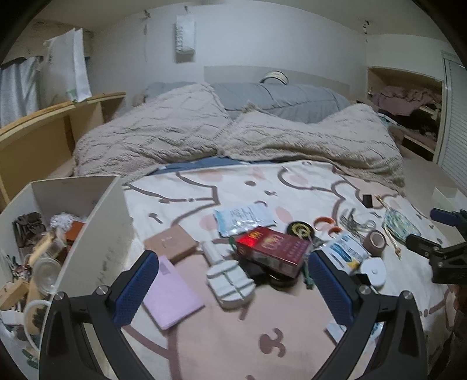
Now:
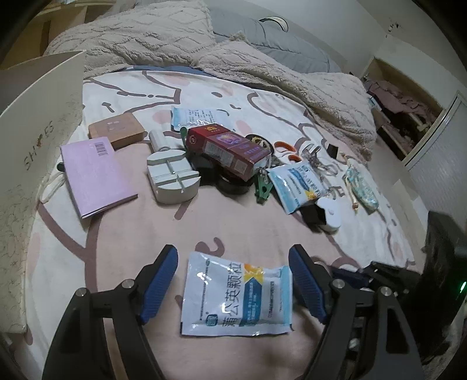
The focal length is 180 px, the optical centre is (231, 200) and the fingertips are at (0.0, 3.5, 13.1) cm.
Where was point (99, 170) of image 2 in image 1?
[167, 288]
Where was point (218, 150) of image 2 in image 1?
[265, 257]
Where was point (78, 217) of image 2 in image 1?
[156, 326]
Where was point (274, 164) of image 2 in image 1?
[316, 245]
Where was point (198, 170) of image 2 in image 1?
[252, 277]
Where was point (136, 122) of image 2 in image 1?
[187, 234]
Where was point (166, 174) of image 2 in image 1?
[226, 286]
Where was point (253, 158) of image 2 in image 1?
[296, 258]
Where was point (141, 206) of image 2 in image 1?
[209, 313]
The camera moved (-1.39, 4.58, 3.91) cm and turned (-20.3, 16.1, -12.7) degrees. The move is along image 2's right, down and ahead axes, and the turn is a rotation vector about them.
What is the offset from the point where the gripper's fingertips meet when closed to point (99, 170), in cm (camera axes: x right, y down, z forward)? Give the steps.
Same point in image 1: (167, 288)
Lens distortion: too large to triangulate
Depth by eye ≈ 14.4 cm
Right of the camera ≈ -13.4 cm
Down from the camera ≈ -3.1 cm
From the fingertips = (right, down, depth) - fingertips = (-13.4, -3.1, 14.4) - (0.0, 3.5, 13.1) = (-13.4, -6.6, 1.3) cm
Between the fingers? no
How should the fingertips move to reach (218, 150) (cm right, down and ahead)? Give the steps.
Same point in image 1: (265, 257)
Lens distortion: too large to triangulate
Depth by eye ≈ 18.4 cm
Right of the camera ≈ -1.4 cm
Down from the camera ≈ -5.3 cm
From the fingertips = (right, down, depth) - fingertips = (-1.4, -5.3, 18.4) - (0.0, 3.5, 13.1) = (-1.4, -8.8, 5.3) cm
Between the fingers? no
